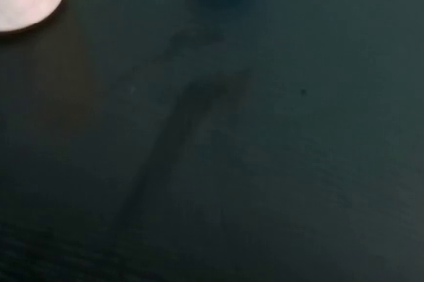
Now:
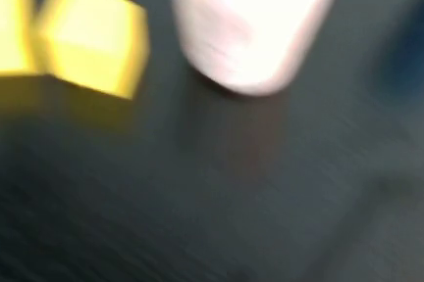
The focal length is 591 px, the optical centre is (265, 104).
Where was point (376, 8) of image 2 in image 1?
out of view
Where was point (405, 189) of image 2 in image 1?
[224, 92]
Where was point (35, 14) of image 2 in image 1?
out of view
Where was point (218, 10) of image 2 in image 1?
out of view
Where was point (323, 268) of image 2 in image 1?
[143, 201]
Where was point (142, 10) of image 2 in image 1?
out of view
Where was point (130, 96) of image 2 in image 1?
out of view
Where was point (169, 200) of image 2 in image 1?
out of view
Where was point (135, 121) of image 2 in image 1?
out of view
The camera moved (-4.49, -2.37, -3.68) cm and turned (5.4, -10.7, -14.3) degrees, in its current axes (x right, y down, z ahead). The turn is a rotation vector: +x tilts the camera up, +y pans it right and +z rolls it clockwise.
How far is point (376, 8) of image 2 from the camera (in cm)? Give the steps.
Same point in image 1: out of view, so can't triangulate
Estimated depth ≈ 41.1 cm
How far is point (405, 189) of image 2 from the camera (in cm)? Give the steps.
Same point in image 1: (224, 92)
Lens distortion: small
Without the rotation = (224, 92) rotated by (-5.4, 10.7, 14.3) degrees = (331, 151)
Shift in x = 331 - 405 = -74 px
Pixels from centre = 331 - 265 = 66 px
Depth = (focal length · move right - pixels from centre · move ahead) / shift = (591 · (-4.49) - 66 · (-3.68)) / (-74) = (-2653.59 - (-242.88)) / (-74) = -2410.71 / (-74) = 32.6 cm
